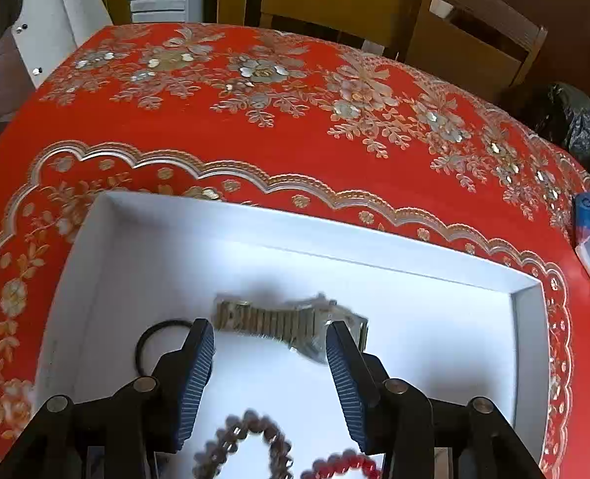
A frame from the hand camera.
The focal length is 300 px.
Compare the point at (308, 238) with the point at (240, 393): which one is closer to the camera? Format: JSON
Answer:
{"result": "point at (240, 393)"}
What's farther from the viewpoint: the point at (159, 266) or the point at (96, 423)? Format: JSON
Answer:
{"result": "point at (159, 266)"}
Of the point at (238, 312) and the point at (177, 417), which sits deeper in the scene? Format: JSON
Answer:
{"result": "point at (238, 312)"}
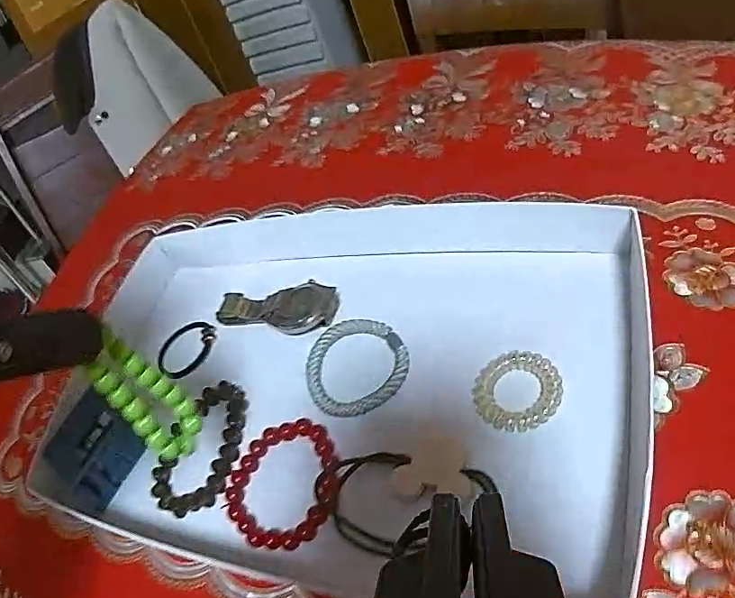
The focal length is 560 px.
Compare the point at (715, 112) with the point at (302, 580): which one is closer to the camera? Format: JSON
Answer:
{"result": "point at (302, 580)"}
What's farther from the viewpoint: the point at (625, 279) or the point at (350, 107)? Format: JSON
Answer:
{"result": "point at (350, 107)"}
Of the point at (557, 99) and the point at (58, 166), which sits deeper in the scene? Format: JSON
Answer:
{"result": "point at (58, 166)"}
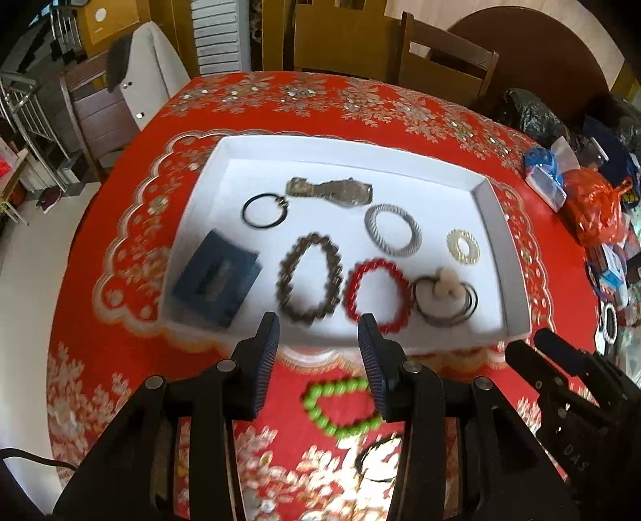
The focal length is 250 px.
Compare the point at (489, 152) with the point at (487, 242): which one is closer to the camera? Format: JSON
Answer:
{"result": "point at (487, 242)"}
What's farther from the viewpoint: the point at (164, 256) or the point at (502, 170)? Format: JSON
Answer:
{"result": "point at (502, 170)"}
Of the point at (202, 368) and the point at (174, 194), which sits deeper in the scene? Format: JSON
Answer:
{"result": "point at (174, 194)"}
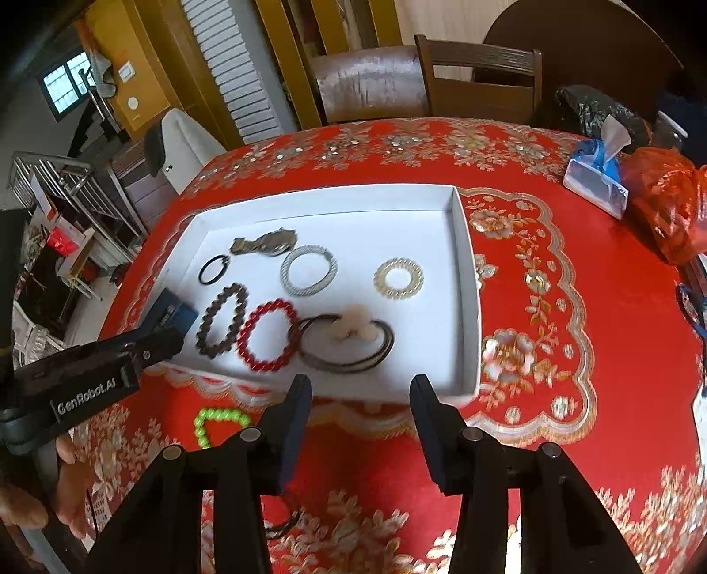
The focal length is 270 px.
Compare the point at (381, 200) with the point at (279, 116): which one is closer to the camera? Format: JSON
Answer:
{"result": "point at (381, 200)"}
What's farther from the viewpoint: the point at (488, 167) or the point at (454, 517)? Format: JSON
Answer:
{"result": "point at (488, 167)"}
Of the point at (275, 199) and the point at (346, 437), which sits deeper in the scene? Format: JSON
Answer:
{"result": "point at (275, 199)"}
